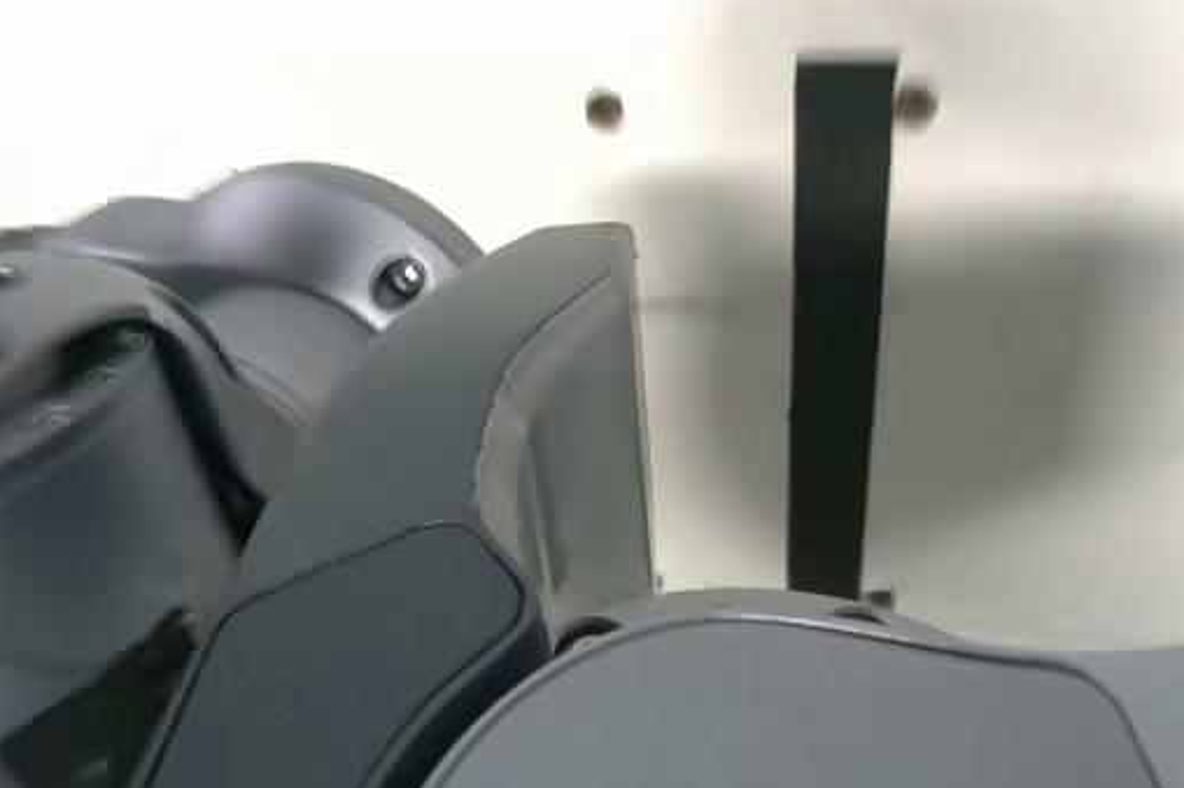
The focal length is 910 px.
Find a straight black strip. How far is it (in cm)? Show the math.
Location: (840, 315)
Opposite edges: (793, 324), (879, 326)
Span in pixels = √((879 − 793)² + (326 − 324)²) = 86 px
Actual span ≈ 1.9 cm
Depth = focal length × actual span ÷ span in pixels = 910 × 1.9 ÷ 86 = 20.1 cm
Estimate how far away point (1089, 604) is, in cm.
23.3
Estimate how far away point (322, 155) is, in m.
0.216
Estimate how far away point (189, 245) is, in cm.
20.7
